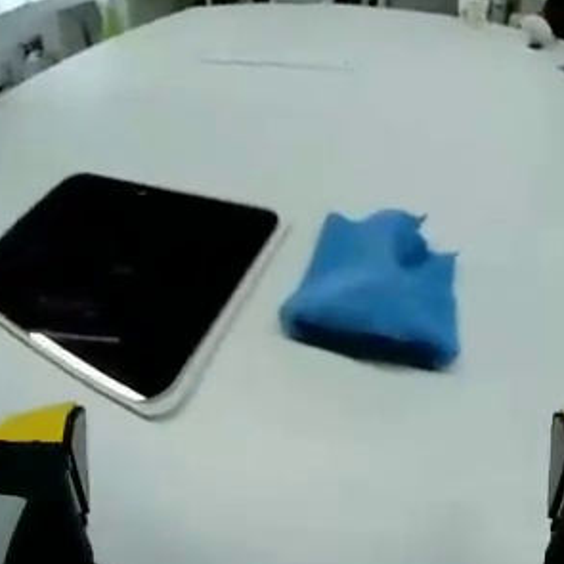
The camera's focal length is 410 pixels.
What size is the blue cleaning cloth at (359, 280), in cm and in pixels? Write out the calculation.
Real span ≈ 8.4 cm
Endpoints: (307, 273), (454, 295)
Apparent span = √((454 − 307)² + (295 − 273)²) = 149 px
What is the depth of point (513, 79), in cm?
52.9
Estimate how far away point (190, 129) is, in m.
0.407
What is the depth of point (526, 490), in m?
0.133
